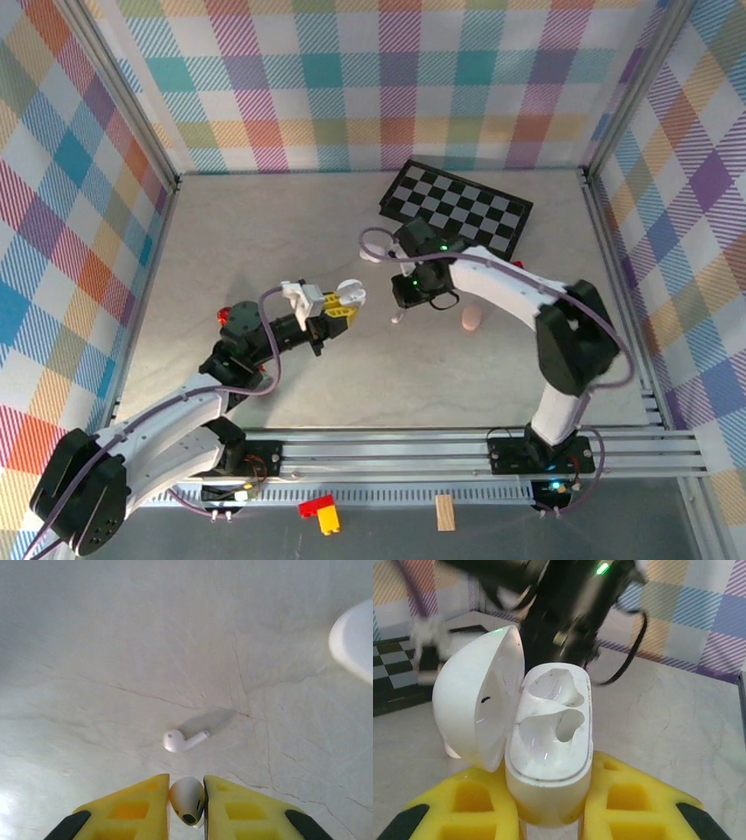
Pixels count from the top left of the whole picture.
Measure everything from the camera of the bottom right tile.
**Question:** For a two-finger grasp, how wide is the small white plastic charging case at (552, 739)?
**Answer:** The small white plastic charging case at (552, 739): about 4.1 centimetres.

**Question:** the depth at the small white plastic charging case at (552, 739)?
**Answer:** Looks like 6.8 centimetres.

